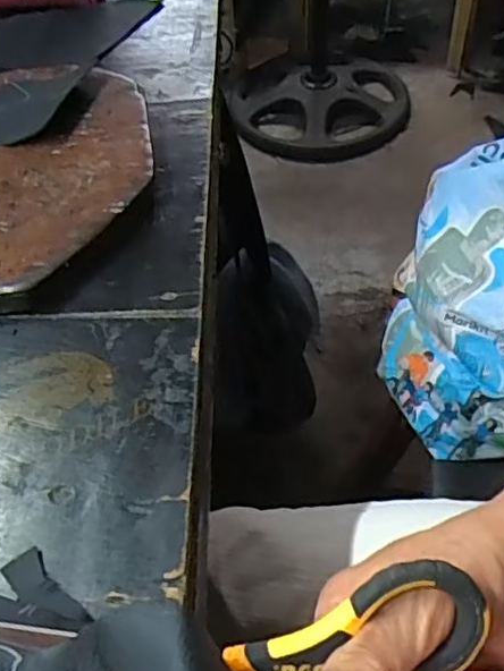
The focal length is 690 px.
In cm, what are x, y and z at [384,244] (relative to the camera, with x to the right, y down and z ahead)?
(29.0, -20.1, 152.9)

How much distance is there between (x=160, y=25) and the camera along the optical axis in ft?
2.261

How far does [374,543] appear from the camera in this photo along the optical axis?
0.480m

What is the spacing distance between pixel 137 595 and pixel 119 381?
12.7 cm

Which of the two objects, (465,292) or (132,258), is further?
(465,292)

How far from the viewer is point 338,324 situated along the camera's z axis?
1373 mm

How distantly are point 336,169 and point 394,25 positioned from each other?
637mm

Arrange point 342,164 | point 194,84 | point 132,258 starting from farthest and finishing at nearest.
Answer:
point 342,164 → point 194,84 → point 132,258

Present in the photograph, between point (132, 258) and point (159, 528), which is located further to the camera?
point (132, 258)

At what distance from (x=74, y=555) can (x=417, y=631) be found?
0.165 metres

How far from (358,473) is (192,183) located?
0.720 m

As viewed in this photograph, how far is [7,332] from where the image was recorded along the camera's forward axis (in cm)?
42.3

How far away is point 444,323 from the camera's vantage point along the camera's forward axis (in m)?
0.558

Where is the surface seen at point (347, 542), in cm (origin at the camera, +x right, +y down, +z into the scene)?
(6.8, 14.7, 48.9)

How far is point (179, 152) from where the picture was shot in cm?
53.8

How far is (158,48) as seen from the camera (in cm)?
64.9

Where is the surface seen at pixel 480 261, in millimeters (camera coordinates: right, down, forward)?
(175, -57, 536)

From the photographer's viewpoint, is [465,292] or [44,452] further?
[465,292]

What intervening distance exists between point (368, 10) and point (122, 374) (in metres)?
1.916

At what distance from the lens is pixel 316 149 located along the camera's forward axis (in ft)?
5.685

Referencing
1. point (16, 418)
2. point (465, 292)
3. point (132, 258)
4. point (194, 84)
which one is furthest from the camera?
point (194, 84)

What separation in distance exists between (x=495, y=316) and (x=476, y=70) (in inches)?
64.25

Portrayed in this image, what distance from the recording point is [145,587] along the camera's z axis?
12.34 inches
